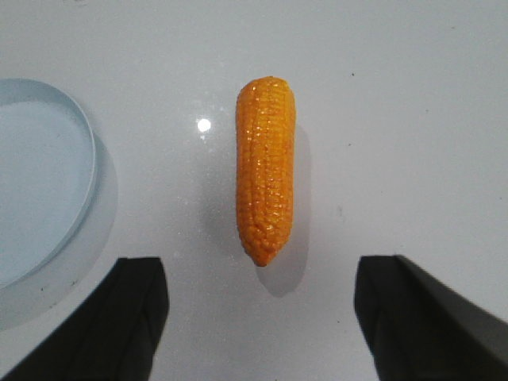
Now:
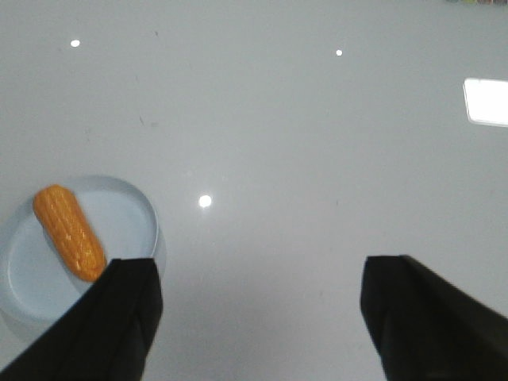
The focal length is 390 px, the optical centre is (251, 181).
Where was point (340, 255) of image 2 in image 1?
[363, 150]
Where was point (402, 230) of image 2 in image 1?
[451, 102]
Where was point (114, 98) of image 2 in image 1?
out of view
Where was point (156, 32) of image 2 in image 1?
out of view
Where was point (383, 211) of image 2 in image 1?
[422, 78]
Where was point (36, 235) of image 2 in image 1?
out of view
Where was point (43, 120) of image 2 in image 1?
out of view
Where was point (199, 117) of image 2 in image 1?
out of view
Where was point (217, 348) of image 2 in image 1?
[200, 298]
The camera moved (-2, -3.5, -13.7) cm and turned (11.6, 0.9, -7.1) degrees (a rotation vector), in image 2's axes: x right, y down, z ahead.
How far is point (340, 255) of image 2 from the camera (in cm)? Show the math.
In image 1: (363, 150)
Lens distortion: small
With the camera's turn undone = (363, 150) rotated by (-11.6, -0.9, 7.1) degrees = (355, 243)
Shift in x = 355 - 340 = 15 px
Pixels from centre = 355 - 251 = 104 px
Depth = (focal length · move right - pixels from centre · move ahead) / shift = (390 · (-2) - 104 · (-13.7)) / 15 = (-780 - (-1424.8)) / 15 = 644.8 / 15 = 43.0 cm
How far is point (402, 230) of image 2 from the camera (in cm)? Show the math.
In image 1: (451, 102)
Lens distortion: small
With the camera's turn undone = (451, 102) rotated by (-11.6, -0.9, 7.1) degrees = (444, 206)
Shift in x = 444 - 402 = 42 px
Pixels from centre = 444 - 251 = 193 px
Depth = (focal length · move right - pixels from centre · move ahead) / shift = (390 · (-2) - 193 · (-13.7)) / 42 = (-780 - (-2644.1)) / 42 = 1864.1 / 42 = 44.4 cm
